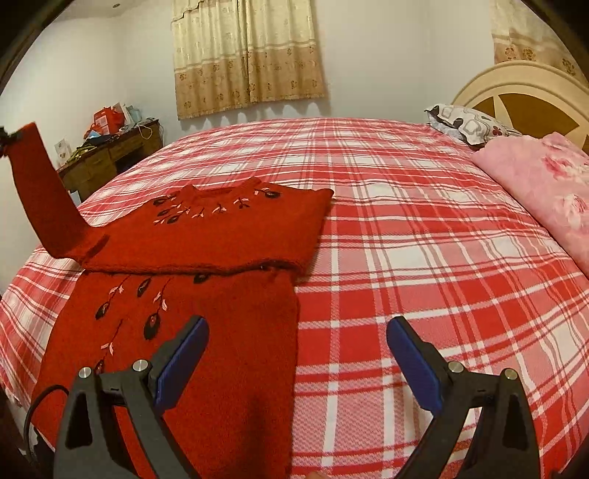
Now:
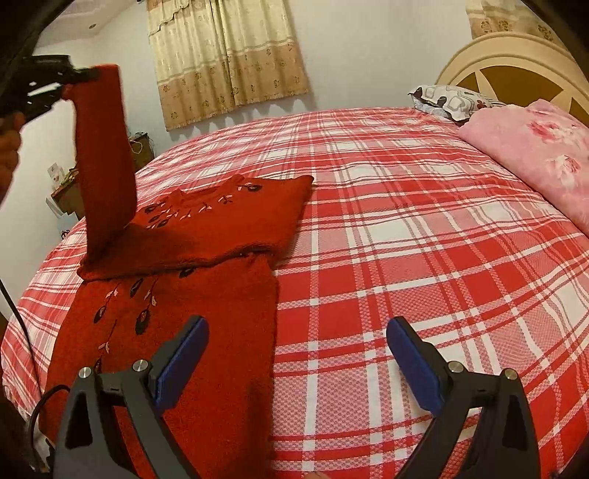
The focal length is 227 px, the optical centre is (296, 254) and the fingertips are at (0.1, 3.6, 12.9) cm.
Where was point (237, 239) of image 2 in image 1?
[255, 249]
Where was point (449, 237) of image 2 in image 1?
[462, 269]
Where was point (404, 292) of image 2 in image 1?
[419, 321]
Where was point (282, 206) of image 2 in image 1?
[302, 219]
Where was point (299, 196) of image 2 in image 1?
[319, 210]
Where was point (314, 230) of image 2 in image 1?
[334, 248]
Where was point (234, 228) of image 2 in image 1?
[251, 236]
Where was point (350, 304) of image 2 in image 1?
[370, 330]
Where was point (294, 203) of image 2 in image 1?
[314, 217]
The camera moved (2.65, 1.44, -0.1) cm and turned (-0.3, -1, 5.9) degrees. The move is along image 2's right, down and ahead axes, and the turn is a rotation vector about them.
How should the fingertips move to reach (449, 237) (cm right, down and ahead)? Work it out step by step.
In image 1: (462, 269)
Lens distortion: too large to triangulate
Depth by eye ≈ 19.7 cm
Right of the camera ≈ 16.0 cm
Down from the camera ≈ -1.8 cm
From the fingertips = (right, down, depth) - fingertips = (16.0, -1.8, 19.7) - (0.1, 3.6, 12.9) = (15.9, -5.4, 6.8) cm
Between the fingers? no
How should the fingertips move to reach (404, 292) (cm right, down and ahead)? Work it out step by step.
In image 1: (419, 321)
Lens distortion: too large to triangulate
Depth by eye ≈ 16.5 cm
Right of the camera ≈ 8.6 cm
Down from the camera ≈ 3.0 cm
From the fingertips = (right, down, depth) - fingertips = (8.6, 3.0, 16.5) - (0.1, 3.6, 12.9) = (8.5, -0.6, 3.6) cm
Between the fingers? no
